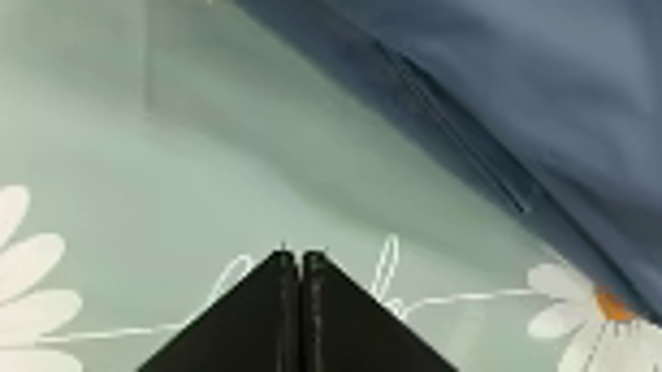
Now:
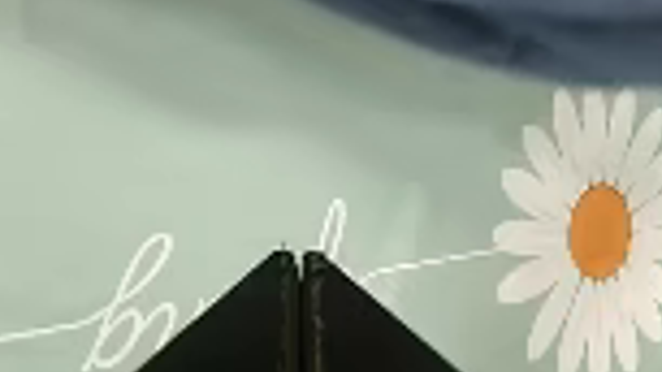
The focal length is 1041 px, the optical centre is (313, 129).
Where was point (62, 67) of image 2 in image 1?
[173, 113]
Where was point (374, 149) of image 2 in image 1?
[425, 195]
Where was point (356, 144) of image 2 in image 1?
[410, 191]
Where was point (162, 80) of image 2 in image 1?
[251, 127]
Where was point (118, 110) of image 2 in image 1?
[216, 150]
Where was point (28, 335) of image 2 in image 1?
[134, 332]
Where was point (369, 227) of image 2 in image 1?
[419, 262]
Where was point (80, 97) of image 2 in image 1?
[185, 138]
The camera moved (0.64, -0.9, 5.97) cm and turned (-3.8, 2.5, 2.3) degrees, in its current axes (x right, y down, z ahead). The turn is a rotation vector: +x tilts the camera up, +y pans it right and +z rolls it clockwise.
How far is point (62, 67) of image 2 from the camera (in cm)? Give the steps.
In image 1: (173, 113)
Lens distortion: small
Without the rotation = (173, 113) rotated by (3.8, -2.5, -2.3) degrees = (124, 50)
Shift in x = 124 − 62 = 62 px
Pixels from centre = 124 − 313 = -189 px
Depth = (focal length × move right − pixels from centre × move ahead) ÷ shift = (1041 × 0.64 − (-189) × 5.97) ÷ 62 = (666.24 − (-1128.33)) ÷ 62 = 1794.57 ÷ 62 = 28.9 cm
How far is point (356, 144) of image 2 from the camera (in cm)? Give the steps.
In image 1: (410, 191)
Lens distortion: small
Without the rotation = (410, 191) rotated by (3.8, -2.5, -2.3) degrees = (365, 119)
Shift in y = 119 − 144 = -25 px
Pixels from centre = 119 − 129 = -10 px
Depth = (focal length × move down − pixels from centre × move ahead) ÷ shift = (1041 × (-0.9) − (-10) × 5.97) ÷ (-25) = (-936.9 − (-59.7)) ÷ (-25) = -877.2 ÷ (-25) = 35.1 cm
